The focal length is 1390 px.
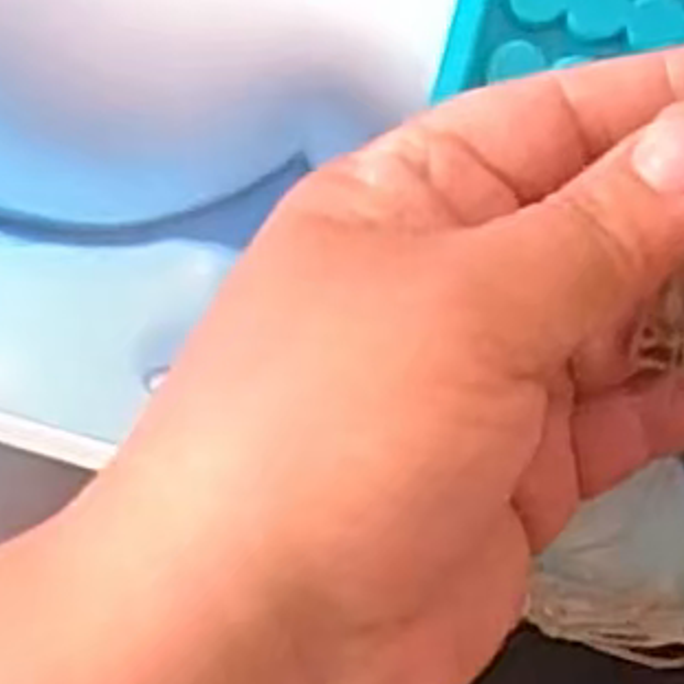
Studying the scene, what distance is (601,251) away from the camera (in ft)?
0.693

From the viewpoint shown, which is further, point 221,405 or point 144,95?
point 144,95

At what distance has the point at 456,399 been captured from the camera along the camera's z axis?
0.195 metres

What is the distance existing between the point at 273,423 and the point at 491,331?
3.4 centimetres

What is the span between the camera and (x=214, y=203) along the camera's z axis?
0.263 m

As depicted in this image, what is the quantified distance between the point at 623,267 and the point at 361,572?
6.2cm

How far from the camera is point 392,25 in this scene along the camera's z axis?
0.261m

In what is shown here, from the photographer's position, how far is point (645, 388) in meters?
0.249

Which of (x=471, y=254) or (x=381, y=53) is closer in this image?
(x=471, y=254)

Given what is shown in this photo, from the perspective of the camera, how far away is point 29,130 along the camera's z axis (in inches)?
10.18

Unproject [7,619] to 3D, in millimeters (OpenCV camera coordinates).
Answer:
(-47, 38, 198)

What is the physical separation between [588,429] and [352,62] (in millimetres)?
81

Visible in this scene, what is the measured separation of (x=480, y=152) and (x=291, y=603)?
8.3cm

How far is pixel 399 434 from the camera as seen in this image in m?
0.191

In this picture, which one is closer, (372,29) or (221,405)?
(221,405)

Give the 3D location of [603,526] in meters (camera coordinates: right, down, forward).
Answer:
(0.049, 0.034, 0.267)

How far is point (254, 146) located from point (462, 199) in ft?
0.168

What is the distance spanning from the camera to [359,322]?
19.8 centimetres

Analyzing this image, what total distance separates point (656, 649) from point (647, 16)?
0.118 metres

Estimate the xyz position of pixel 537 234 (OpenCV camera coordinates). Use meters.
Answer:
(0.029, -0.016, 0.208)

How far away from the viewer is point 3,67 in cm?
25.7
